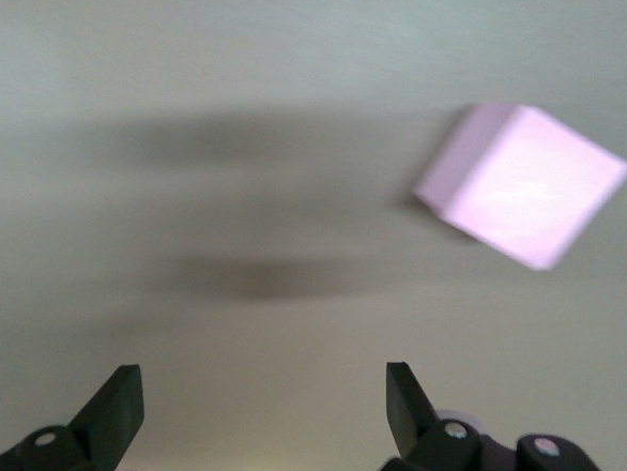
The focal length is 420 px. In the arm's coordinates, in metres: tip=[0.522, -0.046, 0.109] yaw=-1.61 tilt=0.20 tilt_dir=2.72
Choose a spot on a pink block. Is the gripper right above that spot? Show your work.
Pink block: pixel (522, 184)
Spot straight below the gripper: (287, 258)
Offset right in the image ≈ 0.116 m
Offset up in the image ≈ 0.063 m
Image right, in the arm's axes = (cos(yaw), sin(yaw)) = (cos(-1.61), sin(-1.61)) = (-0.039, -0.999)
Image up, in the arm's axes = (-sin(yaw), cos(yaw)) = (0.999, -0.039)
Move = offset right * image right + offset up * image up = 0.116 * (-0.039, -0.999) + 0.063 * (0.999, -0.039) = (0.058, -0.118) m
New position = tip + move = (0.522, -0.046) + (0.058, -0.118) = (0.580, -0.164) m
Distance to move = sqrt(0.058^2 + (-0.118)^2) = 0.131 m
Lined up (within 0.02 m)? 0.131 >= 0.02, so no
